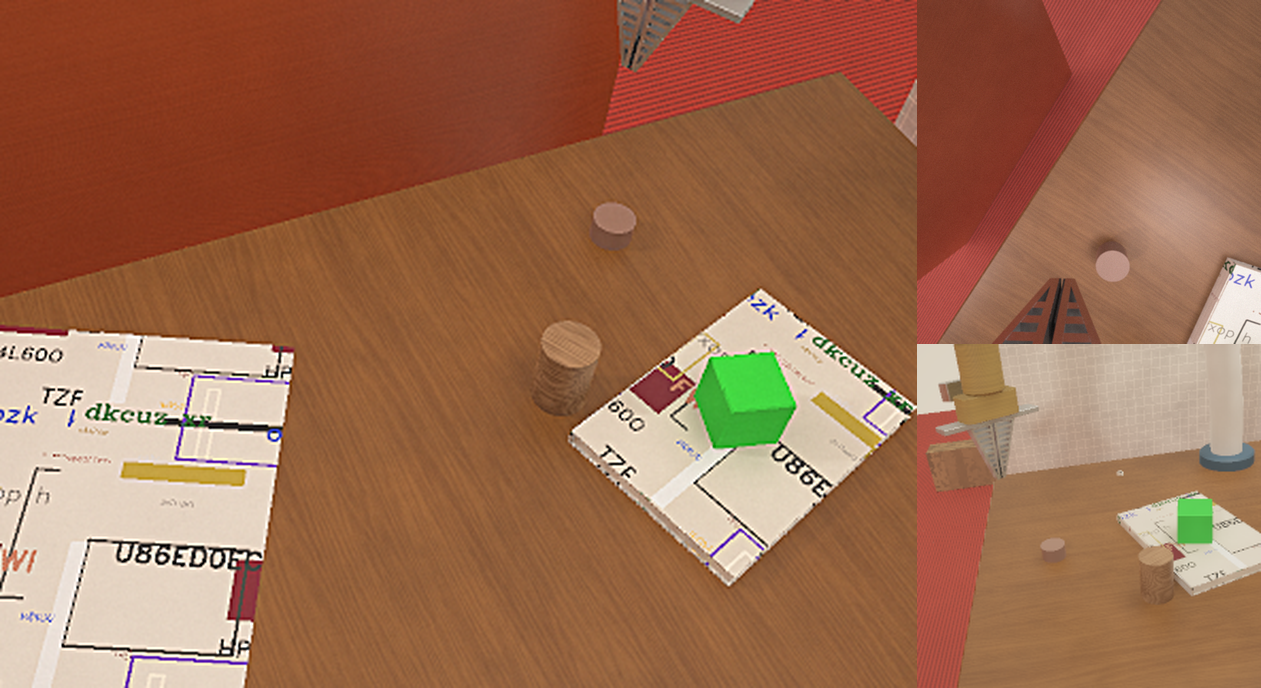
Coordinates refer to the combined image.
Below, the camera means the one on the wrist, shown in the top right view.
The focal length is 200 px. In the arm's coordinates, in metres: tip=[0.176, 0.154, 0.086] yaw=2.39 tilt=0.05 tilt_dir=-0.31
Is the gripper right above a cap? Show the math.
Cap: at (1111, 261)
Where the gripper would land: (1082, 209)
Offset right in the picture ≈ 0.028 m
Offset up in the picture ≈ -0.043 m
Picture right, in the arm's axes = (cos(yaw), sin(yaw)) = (cos(2.39), sin(2.39)) = (-0.731, 0.683)
Picture up, in the arm's axes = (-sin(yaw), cos(yaw)) = (-0.683, -0.731)
Move = offset right * picture right + offset up * picture up = 0.028 * (-0.731, 0.683) + (-0.043) * (-0.683, -0.731) = (0.009, 0.051) m
Goal = tip + move = (0.176, 0.154) + (0.009, 0.051) = (0.185, 0.205) m
Length of the move = sqrt(0.009^2 + 0.051^2) = 0.052 m
Lined up (within 0.02 m)? 0.052 >= 0.02, so no
